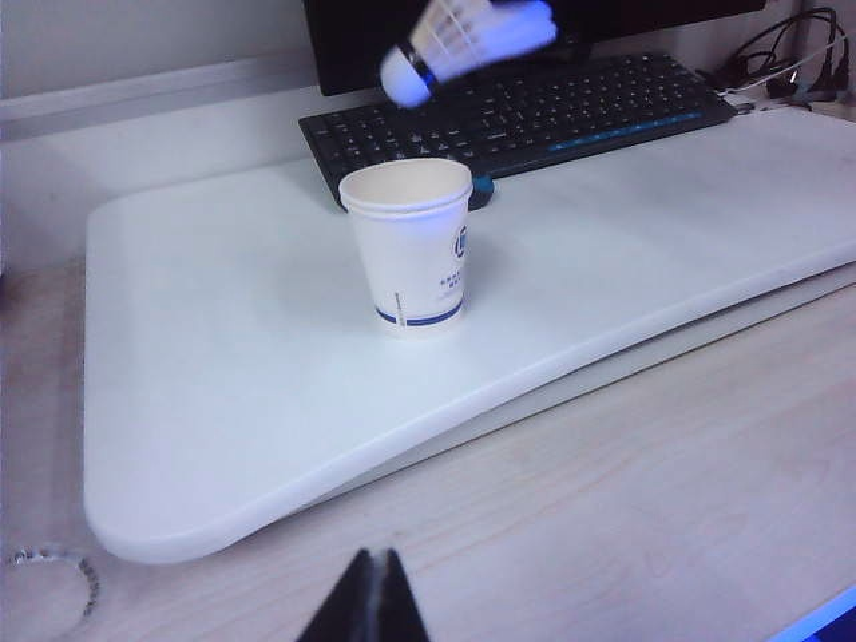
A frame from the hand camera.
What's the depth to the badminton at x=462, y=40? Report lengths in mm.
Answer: About 308 mm.
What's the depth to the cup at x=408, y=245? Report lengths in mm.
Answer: About 323 mm.
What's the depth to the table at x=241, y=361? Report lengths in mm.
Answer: About 364 mm.
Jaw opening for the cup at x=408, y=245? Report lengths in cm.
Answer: I'd put it at 6.1 cm.
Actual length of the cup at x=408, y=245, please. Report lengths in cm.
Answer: My estimate is 9.6 cm.
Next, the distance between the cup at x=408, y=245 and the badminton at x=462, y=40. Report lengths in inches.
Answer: roughly 4.2 in
